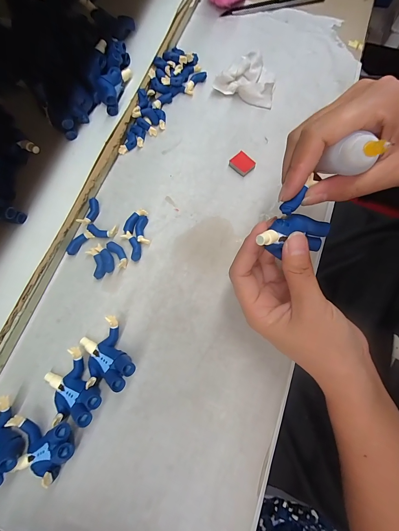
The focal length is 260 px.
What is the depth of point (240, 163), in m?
0.266
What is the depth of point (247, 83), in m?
0.286
